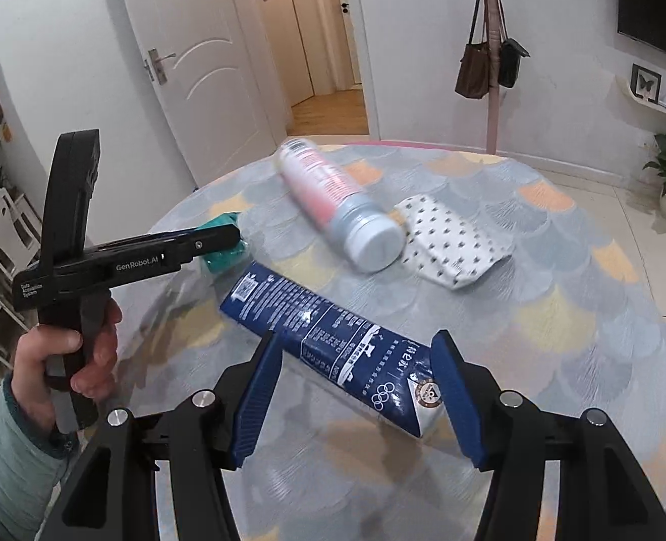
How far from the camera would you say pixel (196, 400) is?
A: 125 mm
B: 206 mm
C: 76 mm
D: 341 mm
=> C
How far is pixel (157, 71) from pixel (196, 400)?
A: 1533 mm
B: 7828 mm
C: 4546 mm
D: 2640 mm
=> A
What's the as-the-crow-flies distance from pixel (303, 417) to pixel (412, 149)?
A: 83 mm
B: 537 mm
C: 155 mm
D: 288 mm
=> D
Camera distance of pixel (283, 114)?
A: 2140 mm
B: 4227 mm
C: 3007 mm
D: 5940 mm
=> A
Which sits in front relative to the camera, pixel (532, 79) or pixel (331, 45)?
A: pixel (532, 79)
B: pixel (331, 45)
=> A
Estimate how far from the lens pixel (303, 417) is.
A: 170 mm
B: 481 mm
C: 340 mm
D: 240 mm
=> A
